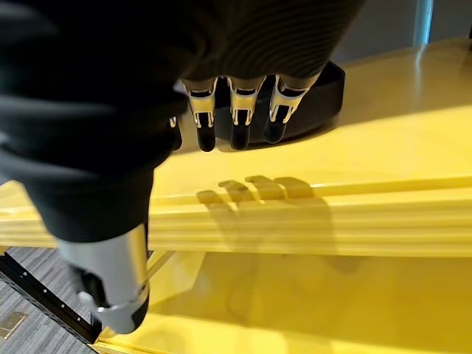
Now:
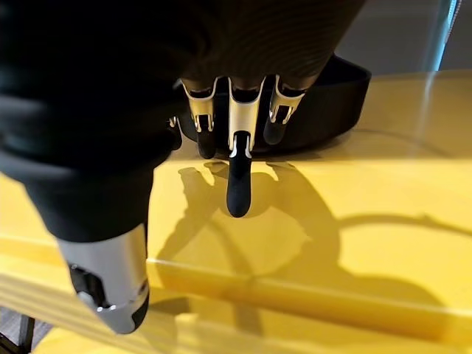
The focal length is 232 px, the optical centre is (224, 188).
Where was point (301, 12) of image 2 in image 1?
on the gripper
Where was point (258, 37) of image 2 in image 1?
on the gripper
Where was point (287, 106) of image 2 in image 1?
on the gripper
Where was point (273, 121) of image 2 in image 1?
on the gripper
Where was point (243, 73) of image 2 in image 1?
on the gripper
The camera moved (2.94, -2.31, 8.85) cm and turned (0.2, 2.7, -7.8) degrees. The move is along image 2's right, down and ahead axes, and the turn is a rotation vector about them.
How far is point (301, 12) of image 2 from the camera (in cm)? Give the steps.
Match in image 1: it moves with the camera, so can't triangulate
Depth by eye ≈ 5.8 cm
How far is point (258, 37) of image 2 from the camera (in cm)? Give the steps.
Match in image 1: it moves with the camera, so can't triangulate
Depth by eye ≈ 6.3 cm
